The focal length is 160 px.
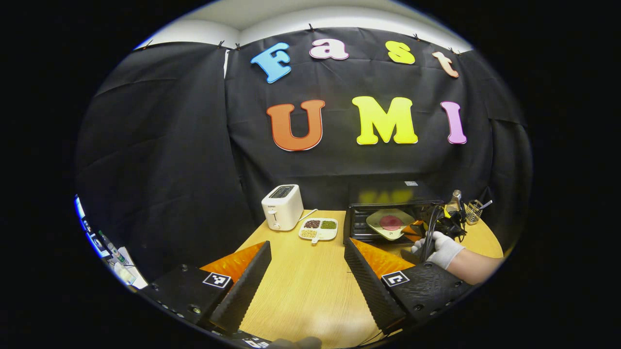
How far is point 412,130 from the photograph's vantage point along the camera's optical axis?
2.070ft

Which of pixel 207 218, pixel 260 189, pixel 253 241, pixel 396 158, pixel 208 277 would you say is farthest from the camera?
pixel 260 189

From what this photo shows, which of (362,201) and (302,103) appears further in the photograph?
(302,103)

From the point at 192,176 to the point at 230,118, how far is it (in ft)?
1.264

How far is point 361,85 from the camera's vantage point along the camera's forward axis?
627 mm

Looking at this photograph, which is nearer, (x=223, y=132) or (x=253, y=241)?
(x=253, y=241)

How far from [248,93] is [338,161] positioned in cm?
63.4

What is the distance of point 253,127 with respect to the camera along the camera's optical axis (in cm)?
71.5

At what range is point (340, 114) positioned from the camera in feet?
2.266

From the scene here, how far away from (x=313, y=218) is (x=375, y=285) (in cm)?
58.1

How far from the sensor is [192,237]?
0.517 meters

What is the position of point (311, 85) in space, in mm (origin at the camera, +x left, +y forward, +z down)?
(-9, 667, -539)

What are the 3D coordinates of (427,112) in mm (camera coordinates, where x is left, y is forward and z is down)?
(-635, 580, -397)

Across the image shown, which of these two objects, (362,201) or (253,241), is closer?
(362,201)

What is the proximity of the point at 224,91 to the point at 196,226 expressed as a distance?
31.62 inches

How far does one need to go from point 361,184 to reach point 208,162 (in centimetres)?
67.6

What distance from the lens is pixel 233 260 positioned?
9.8 centimetres

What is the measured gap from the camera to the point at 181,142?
472 millimetres

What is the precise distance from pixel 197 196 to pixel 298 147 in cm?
55.6

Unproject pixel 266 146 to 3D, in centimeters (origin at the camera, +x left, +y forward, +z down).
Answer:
(22.1, 75.3, -18.0)

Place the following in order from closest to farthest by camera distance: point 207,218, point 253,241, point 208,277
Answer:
point 208,277 < point 253,241 < point 207,218

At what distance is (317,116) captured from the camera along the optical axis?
0.708 m

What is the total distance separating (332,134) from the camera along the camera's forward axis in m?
0.723
